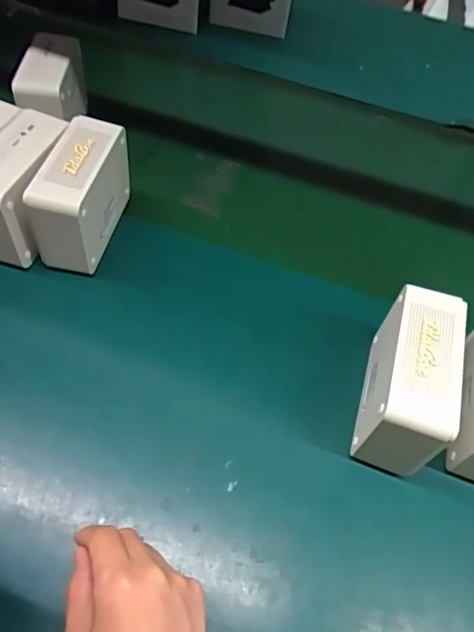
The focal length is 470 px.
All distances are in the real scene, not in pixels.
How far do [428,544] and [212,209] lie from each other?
0.443 meters

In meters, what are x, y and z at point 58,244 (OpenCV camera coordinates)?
(-0.181, -0.072, 0.473)

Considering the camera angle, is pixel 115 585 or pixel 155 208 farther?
pixel 155 208

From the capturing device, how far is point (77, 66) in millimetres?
630

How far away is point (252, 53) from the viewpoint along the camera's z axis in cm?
79.9

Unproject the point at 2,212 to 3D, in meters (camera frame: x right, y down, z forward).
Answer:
(-0.219, -0.096, 0.436)

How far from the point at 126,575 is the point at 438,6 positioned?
1.620 m

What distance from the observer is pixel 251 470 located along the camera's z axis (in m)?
0.464

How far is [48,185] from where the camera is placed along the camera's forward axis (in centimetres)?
43.4

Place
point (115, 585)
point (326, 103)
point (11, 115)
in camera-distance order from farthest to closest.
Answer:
point (326, 103) > point (11, 115) > point (115, 585)

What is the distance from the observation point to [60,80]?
21.76 inches

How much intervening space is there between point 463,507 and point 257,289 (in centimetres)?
29.8

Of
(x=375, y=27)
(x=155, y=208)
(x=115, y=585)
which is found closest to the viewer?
(x=115, y=585)

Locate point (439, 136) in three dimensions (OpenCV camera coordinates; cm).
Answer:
(33.0, -29.2, 76.2)

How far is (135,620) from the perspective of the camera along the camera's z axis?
0.811ft

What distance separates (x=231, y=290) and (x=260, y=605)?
0.317 m

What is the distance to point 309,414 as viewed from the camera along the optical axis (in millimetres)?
467

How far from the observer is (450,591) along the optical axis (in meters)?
0.375

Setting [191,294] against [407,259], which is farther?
[407,259]

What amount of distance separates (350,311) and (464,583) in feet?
0.877

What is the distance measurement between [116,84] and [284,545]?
31.99 inches

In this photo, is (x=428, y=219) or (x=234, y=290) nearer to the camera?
(x=234, y=290)

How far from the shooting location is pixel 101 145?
0.476 m
